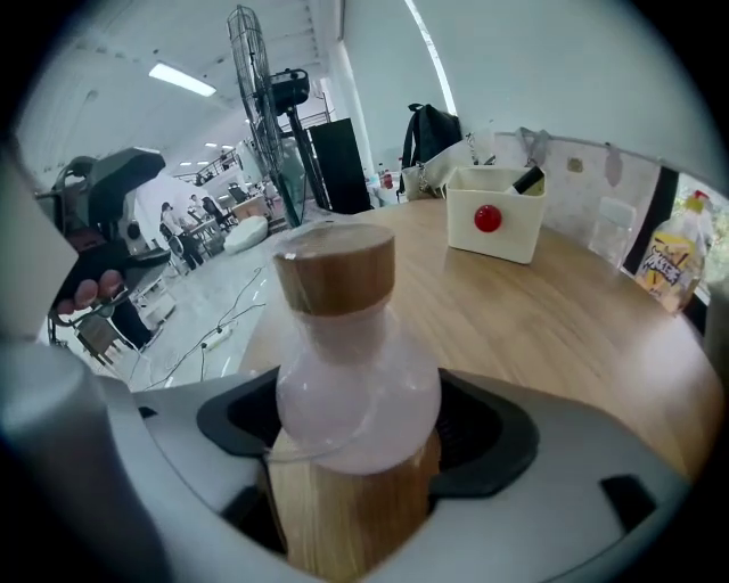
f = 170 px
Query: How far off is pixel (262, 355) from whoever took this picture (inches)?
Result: Maybe 6.1 inches.
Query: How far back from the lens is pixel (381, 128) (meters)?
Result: That's 1.391 meters.
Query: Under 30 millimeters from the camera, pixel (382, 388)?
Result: no
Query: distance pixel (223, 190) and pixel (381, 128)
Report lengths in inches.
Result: ~169.0 inches
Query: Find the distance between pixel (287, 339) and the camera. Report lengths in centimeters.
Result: Maybe 16.7 centimeters.
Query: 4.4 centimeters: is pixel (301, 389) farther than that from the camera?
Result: yes
